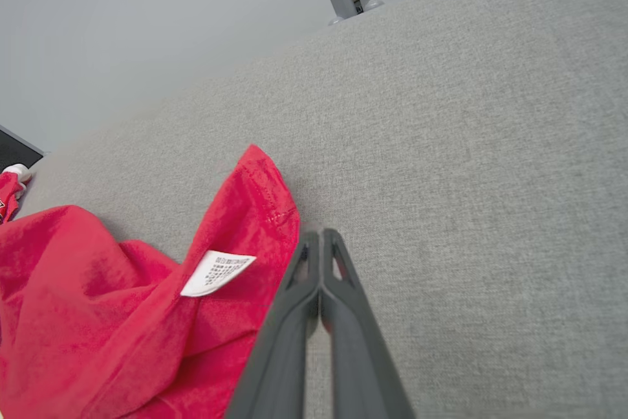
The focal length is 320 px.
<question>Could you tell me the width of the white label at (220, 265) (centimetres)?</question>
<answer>3.0 centimeters</answer>
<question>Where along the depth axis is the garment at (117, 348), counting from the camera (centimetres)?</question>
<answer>15.9 centimeters</answer>
